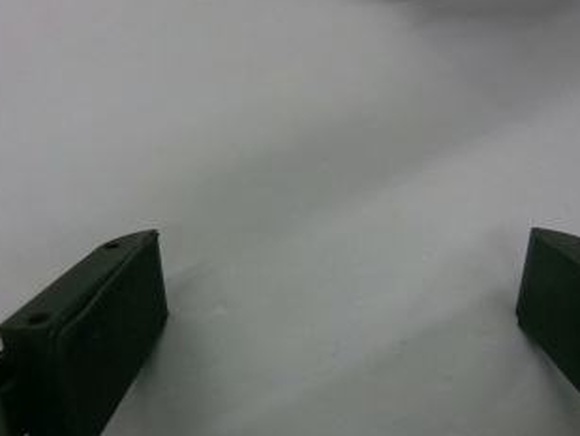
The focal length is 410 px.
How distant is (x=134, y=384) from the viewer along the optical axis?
0.093 m

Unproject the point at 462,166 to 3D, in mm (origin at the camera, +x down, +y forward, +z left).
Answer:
(-15, 117, -51)

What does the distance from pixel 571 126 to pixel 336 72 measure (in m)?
0.077

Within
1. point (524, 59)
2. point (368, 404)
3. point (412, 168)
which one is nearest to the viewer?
point (368, 404)

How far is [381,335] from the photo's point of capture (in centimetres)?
9.5

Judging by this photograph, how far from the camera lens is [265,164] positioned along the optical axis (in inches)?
4.71

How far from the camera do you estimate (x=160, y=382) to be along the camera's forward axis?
0.303ft

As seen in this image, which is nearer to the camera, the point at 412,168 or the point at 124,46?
the point at 412,168

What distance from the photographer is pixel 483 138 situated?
4.80 inches

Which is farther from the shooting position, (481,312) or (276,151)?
(276,151)

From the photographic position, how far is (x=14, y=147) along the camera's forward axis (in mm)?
127

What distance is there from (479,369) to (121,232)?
0.096 m

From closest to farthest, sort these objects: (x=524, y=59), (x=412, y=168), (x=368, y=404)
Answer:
1. (x=368, y=404)
2. (x=412, y=168)
3. (x=524, y=59)

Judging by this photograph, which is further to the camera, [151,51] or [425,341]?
[151,51]

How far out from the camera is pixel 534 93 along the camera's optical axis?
130 millimetres

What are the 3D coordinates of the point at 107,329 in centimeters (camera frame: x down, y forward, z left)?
(1.8, 6.8, 3.0)

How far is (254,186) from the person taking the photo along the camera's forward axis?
11.6 centimetres

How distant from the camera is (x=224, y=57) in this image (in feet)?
0.468

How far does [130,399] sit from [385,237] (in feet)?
0.235

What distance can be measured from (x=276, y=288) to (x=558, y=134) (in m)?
0.099

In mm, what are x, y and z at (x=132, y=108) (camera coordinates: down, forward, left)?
(-35, 133, 50)

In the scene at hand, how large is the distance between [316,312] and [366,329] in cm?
1.3

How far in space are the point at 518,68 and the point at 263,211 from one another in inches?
4.01
